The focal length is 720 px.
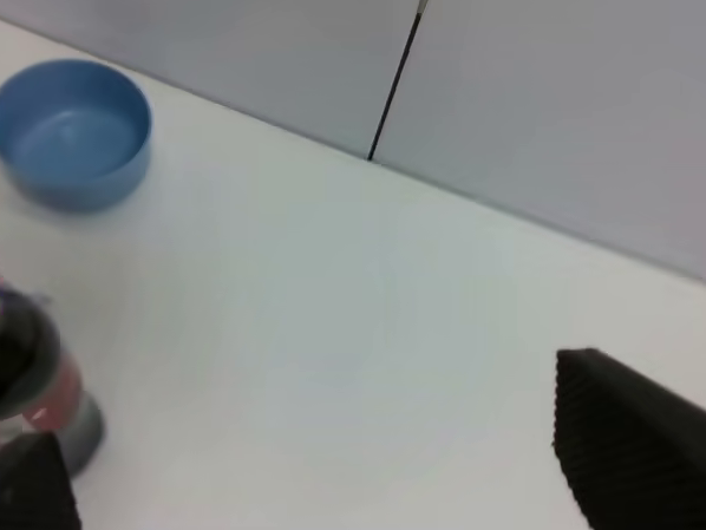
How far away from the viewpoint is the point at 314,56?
53.7cm

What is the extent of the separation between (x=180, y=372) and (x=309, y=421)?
10.0 centimetres

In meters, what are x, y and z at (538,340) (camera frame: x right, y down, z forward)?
(0.152, 0.062, 0.587)

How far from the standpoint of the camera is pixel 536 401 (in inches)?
22.09

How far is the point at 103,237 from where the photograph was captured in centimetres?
55.9

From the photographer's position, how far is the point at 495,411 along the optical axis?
0.549 m

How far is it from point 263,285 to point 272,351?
0.188 feet

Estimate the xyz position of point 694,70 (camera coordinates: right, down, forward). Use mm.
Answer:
(212, -121, 447)

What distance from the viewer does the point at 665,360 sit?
1.997 feet

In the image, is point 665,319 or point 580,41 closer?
point 580,41

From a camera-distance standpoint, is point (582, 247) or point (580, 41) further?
point (582, 247)

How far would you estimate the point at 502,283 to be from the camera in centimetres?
60.5

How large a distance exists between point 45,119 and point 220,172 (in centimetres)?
14.4

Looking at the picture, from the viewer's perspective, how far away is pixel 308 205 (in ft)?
1.989

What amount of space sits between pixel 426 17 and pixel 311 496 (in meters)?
0.331

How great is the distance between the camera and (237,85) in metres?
0.598

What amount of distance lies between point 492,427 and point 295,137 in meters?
0.295

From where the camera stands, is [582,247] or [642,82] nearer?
[642,82]

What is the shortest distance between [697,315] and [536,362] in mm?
177

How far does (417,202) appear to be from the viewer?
63.1cm

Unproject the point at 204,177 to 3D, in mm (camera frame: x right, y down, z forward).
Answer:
(-124, -73, 605)
